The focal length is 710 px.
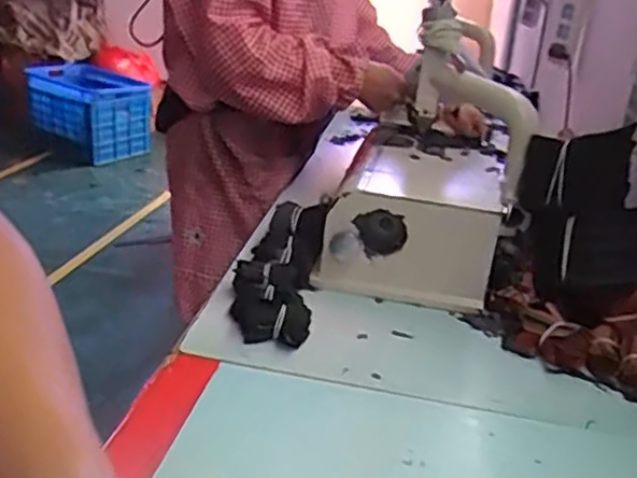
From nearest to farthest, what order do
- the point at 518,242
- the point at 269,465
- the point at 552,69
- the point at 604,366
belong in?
the point at 269,465 → the point at 604,366 → the point at 518,242 → the point at 552,69

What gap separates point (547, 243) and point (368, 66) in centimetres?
44.3

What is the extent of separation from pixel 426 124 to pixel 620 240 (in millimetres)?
364

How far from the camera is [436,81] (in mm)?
1098

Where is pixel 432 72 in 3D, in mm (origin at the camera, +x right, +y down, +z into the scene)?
(176, -258, 1100)

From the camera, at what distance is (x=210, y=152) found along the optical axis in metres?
1.261

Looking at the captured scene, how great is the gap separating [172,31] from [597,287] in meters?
0.808

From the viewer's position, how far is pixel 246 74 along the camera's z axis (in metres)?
1.124

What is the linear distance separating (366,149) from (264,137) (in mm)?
254

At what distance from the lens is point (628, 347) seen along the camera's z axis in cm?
84.4

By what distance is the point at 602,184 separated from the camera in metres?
0.932

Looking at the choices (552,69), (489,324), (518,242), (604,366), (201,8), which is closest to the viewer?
(604,366)

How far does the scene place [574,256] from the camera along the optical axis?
0.973 metres

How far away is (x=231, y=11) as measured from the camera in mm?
1144

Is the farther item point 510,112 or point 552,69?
point 552,69

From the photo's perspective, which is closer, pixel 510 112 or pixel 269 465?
pixel 269 465

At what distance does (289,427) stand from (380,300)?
0.268m

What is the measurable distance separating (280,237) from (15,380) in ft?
2.375

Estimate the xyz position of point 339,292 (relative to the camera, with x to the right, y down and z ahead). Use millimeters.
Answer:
(28, 72, 955)

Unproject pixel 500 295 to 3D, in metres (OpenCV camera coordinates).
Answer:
(0.242, 0.075, 0.944)

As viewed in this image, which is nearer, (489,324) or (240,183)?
(489,324)

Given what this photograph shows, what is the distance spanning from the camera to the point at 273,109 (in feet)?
3.858

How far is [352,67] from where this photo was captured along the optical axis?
118.4 cm
